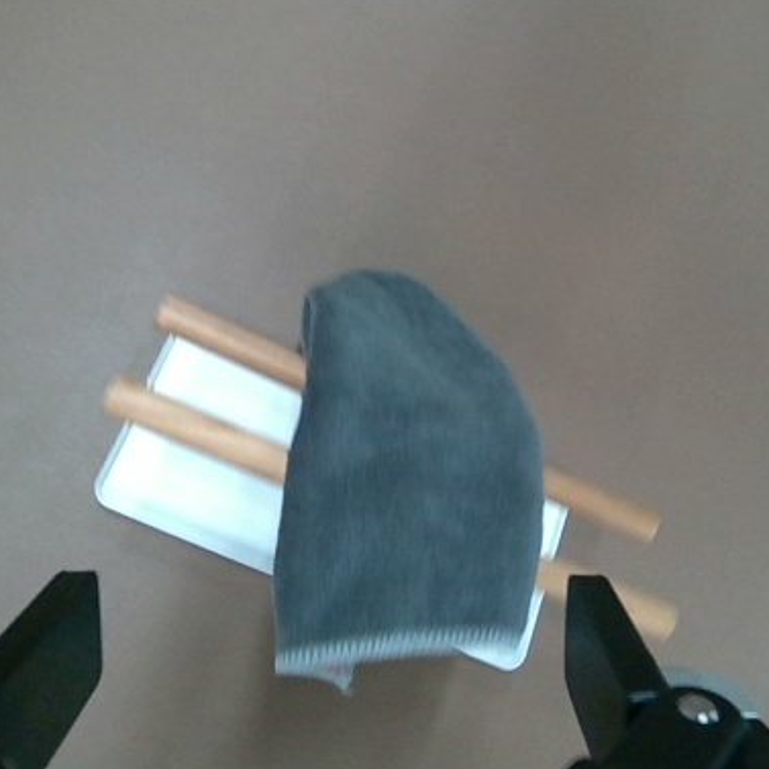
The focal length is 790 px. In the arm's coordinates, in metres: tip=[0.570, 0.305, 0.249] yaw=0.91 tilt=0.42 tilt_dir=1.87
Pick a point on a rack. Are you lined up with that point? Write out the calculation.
Rack: pixel (188, 488)
Going straight down, the gripper lands at: (276, 554)
Gap right in the picture ≈ -0.030 m
Gap up in the picture ≈ 0.025 m
Picture right, in the arm's axes = (cos(yaw), sin(yaw)) = (cos(0.91), sin(0.91)) = (0.614, 0.790)
Picture up, in the arm's axes = (-sin(yaw), cos(yaw)) = (-0.790, 0.614)
Move = gap right * picture right + gap up * picture up = -0.030 * (0.614, 0.790) + 0.025 * (-0.790, 0.614) = (-0.038, -0.008) m
Target = tip + move = (0.570, 0.305) + (-0.038, -0.008) = (0.532, 0.297) m
Distance to move = sqrt((-0.038)^2 + (-0.008)^2) = 0.039 m
Lined up (within 0.02 m)? 0.039 >= 0.02, so no
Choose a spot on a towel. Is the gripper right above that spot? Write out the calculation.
Towel: pixel (402, 488)
Going straight down, the gripper lands at: (276, 554)
Gap right in the picture ≈ 0.044 m
Gap up in the picture ≈ 0.022 m
Picture right, in the arm's axes = (cos(yaw), sin(yaw)) = (cos(0.91), sin(0.91)) = (0.614, 0.790)
Picture up, in the arm's axes = (-sin(yaw), cos(yaw)) = (-0.790, 0.614)
Move = gap right * picture right + gap up * picture up = 0.044 * (0.614, 0.790) + 0.022 * (-0.790, 0.614) = (0.010, 0.048) m
Target = tip + move = (0.570, 0.305) + (0.010, 0.048) = (0.580, 0.353) m
Distance to move = sqrt(0.010^2 + 0.048^2) = 0.049 m
Lined up (within 0.02 m)? 0.049 >= 0.02, so no
